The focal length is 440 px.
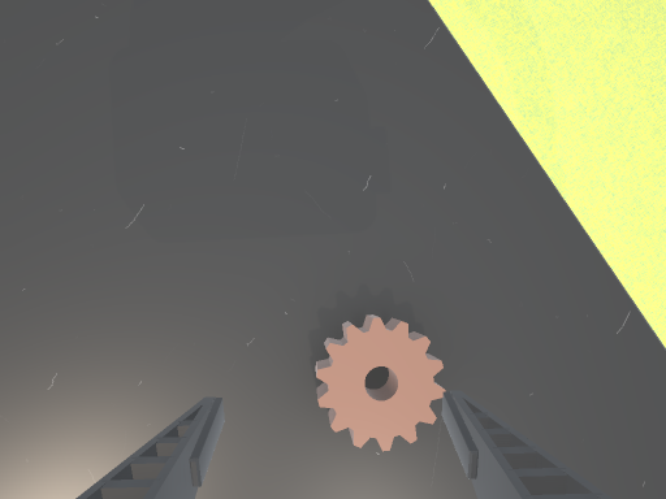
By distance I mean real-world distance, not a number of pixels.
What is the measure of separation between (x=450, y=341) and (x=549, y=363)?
0.048 meters

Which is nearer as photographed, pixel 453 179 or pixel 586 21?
pixel 453 179

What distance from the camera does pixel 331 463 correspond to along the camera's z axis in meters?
0.197

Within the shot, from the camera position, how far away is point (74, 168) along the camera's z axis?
0.663 feet

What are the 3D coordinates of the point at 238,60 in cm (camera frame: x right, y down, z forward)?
(-4.5, -9.1, 21.1)

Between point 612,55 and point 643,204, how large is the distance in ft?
1.110

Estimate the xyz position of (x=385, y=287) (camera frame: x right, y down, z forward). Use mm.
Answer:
(25, 18, 206)

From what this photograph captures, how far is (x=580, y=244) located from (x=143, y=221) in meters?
0.208

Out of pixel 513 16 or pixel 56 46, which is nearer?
pixel 56 46

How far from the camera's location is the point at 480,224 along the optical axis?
0.211 m

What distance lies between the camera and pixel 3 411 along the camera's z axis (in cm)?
19.1

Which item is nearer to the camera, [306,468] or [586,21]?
[306,468]

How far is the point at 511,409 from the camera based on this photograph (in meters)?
0.204

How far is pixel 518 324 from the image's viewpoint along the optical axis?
0.208m

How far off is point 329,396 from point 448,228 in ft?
0.313

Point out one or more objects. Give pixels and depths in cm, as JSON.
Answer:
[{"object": "gear", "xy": [386, 400], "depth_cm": 18.1}]

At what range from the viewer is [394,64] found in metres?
0.216

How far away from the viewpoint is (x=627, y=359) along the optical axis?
0.688 ft
